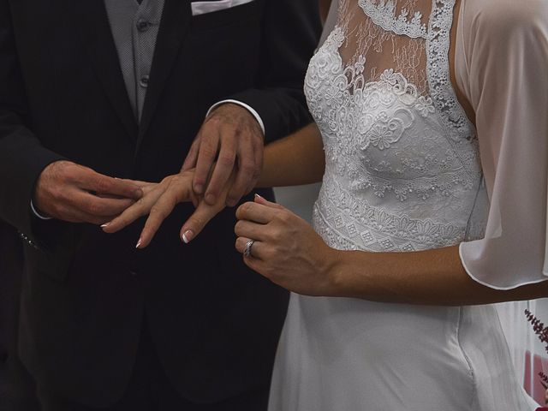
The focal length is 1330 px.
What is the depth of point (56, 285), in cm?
200.9
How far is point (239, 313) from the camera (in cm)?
205.1
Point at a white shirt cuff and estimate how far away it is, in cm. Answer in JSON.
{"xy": [242, 105], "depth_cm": 194.7}
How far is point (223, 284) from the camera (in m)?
2.04
